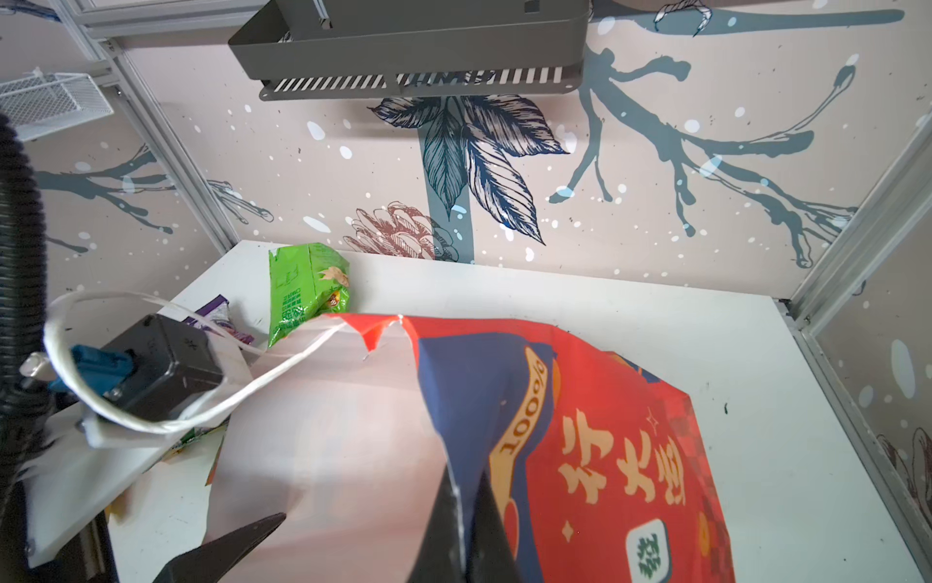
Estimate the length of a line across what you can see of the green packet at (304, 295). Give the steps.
Actual span ≈ 13.4 cm
Edges: (270, 295), (349, 295)
Span in the image = 349 - 270 = 79 px
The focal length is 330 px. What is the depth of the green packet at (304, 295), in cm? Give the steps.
Depth = focal length × actual span / span in the image = 330 × 13.4 / 79 = 56.0 cm
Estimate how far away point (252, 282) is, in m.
0.689
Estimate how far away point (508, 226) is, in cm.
62.0
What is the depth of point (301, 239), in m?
0.782
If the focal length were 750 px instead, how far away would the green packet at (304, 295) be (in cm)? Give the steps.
Depth = focal length × actual span / span in the image = 750 × 13.4 / 79 = 127.2 cm
